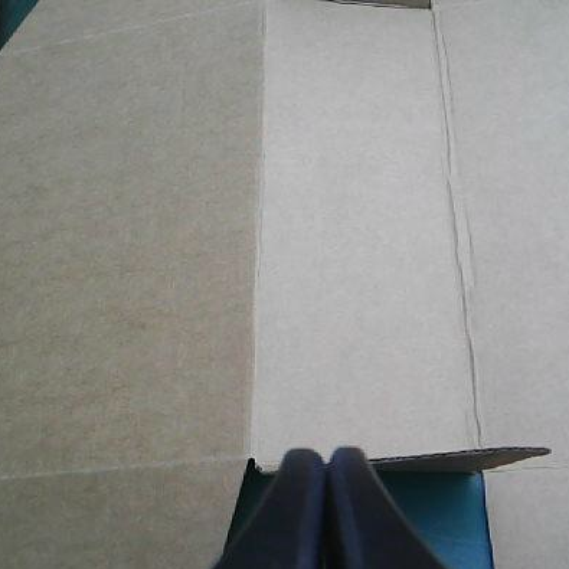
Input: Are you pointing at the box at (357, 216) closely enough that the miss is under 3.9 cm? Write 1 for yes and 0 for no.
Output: 1
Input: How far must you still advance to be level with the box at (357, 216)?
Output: 259 mm
